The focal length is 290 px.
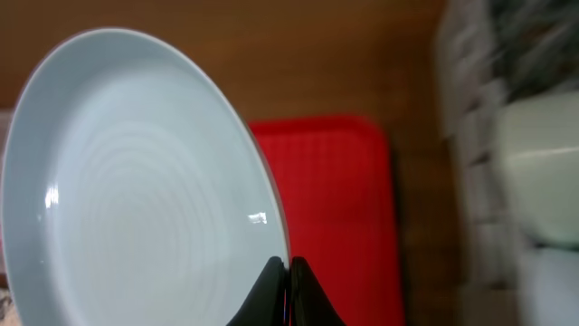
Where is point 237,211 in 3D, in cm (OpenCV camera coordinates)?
(-2.1, 2.1, 12.4)

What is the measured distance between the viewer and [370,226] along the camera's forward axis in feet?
1.009

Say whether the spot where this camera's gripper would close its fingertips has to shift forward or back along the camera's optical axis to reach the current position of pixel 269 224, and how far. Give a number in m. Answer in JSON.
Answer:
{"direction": "forward", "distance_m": 0.021}

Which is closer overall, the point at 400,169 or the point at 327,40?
the point at 400,169

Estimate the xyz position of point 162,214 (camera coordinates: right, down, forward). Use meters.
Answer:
(-0.060, 0.025, 0.141)

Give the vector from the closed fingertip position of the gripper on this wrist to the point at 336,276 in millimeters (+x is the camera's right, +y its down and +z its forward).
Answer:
(51, 81, 203)

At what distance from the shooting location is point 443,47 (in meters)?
0.320

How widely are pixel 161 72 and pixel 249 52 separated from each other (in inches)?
13.23

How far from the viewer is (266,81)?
1.359 feet

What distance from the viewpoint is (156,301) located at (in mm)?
146

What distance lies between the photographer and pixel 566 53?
0.807ft

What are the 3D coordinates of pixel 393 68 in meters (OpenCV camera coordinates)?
(0.137, -0.121, 0.374)

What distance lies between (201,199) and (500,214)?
0.213 m

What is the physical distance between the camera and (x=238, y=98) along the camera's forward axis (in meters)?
0.415

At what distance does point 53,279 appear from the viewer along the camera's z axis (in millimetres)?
168

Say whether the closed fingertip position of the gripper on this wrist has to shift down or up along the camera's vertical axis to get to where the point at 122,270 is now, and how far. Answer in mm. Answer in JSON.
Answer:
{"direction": "down", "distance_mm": 22}

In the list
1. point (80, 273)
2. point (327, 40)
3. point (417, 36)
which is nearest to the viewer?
point (80, 273)

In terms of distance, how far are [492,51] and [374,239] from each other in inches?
7.91

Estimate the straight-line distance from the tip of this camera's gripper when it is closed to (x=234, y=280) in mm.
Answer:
42

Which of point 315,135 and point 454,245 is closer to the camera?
point 454,245

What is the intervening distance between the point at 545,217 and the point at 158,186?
23.6cm

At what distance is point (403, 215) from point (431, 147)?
85 mm

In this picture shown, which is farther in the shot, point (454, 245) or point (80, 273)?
point (454, 245)

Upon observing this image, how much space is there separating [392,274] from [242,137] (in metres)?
0.241

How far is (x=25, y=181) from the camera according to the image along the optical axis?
0.162m

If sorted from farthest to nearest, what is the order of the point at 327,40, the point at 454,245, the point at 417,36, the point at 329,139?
the point at 327,40 > the point at 417,36 > the point at 329,139 > the point at 454,245

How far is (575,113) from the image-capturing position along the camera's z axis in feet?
0.591
